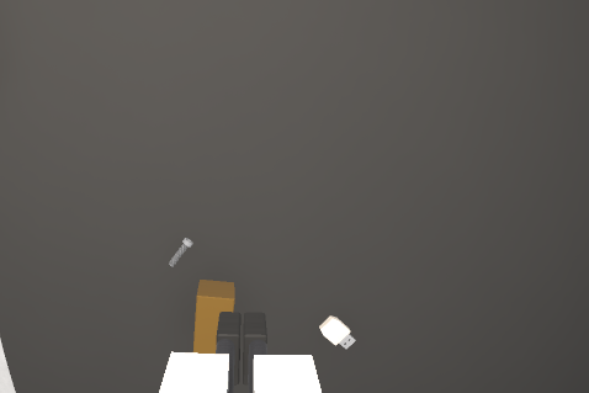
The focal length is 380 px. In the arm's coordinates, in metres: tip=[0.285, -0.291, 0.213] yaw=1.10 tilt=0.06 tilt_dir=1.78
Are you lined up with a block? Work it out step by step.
Block: pixel (208, 313)
Where the gripper would land: (234, 227)
Gap right in the picture ≈ -0.019 m
Gap up in the picture ≈ -0.058 m
Picture right, in the arm's axes = (cos(yaw), sin(yaw)) = (cos(1.10), sin(1.10)) = (0.454, 0.891)
Picture up, in the arm's axes = (-sin(yaw), cos(yaw)) = (-0.891, 0.454)
Move = gap right · picture right + gap up · picture up = -0.019 · (0.454, 0.891) + (-0.058) · (-0.891, 0.454) = (0.043, -0.043) m
Goal = tip + move = (0.285, -0.291) + (0.043, -0.043) = (0.328, -0.334) m
Distance to move = √(0.043² + (-0.043)²) = 0.061 m
Lined up (within 0.02 m)? 0.061 ≥ 0.02, so no
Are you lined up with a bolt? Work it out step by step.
Bolt: pixel (180, 251)
Where the gripper would land: (234, 227)
Gap right in the picture ≈ -0.042 m
Gap up in the picture ≈ -0.019 m
Picture right, in the arm's axes = (cos(yaw), sin(yaw)) = (cos(1.10), sin(1.10)) = (0.454, 0.891)
Picture up, in the arm's axes = (-sin(yaw), cos(yaw)) = (-0.891, 0.454)
Move = gap right · picture right + gap up · picture up = -0.042 · (0.454, 0.891) + (-0.019) · (-0.891, 0.454) = (-0.002, -0.046) m
Goal = tip + move = (0.285, -0.291) + (-0.002, -0.046) = (0.283, -0.337) m
Distance to move = √((-0.002)² + (-0.046)²) = 0.046 m
Lined up (within 0.02 m)? 0.046 ≥ 0.02, so no
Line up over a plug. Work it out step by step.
Plug: pixel (337, 332)
Where the gripper would land: (234, 227)
Gap right in the picture ≈ 0.091 m
Gap up in the picture ≈ -0.091 m
Picture right, in the arm's axes = (cos(yaw), sin(yaw)) = (cos(1.10), sin(1.10)) = (0.454, 0.891)
Picture up, in the arm's axes = (-sin(yaw), cos(yaw)) = (-0.891, 0.454)
Move = gap right · picture right + gap up · picture up = 0.091 · (0.454, 0.891) + (-0.091) · (-0.891, 0.454) = (0.122, 0.040) m
Goal = tip + move = (0.285, -0.291) + (0.122, 0.040) = (0.407, -0.251) m
Distance to move = √(0.122² + 0.040²) = 0.128 m
Already lined up (within 0.02 m)? 0.128 ≥ 0.02, so no
